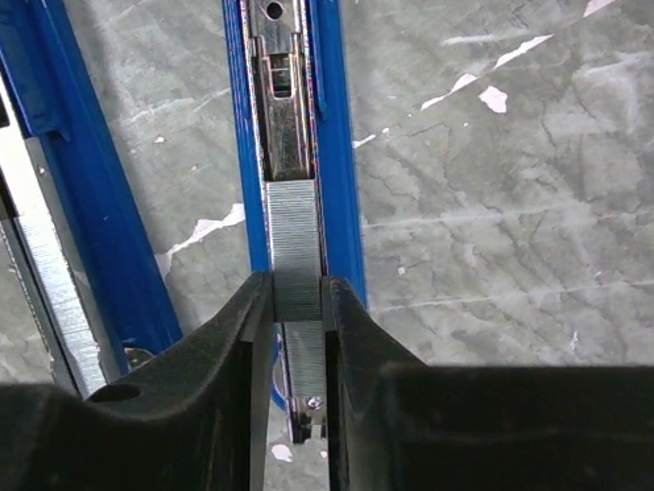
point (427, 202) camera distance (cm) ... 17.9
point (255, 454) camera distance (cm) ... 9.9
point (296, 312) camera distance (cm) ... 15.3
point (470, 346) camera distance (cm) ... 19.5
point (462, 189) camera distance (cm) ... 17.7
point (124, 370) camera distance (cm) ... 18.5
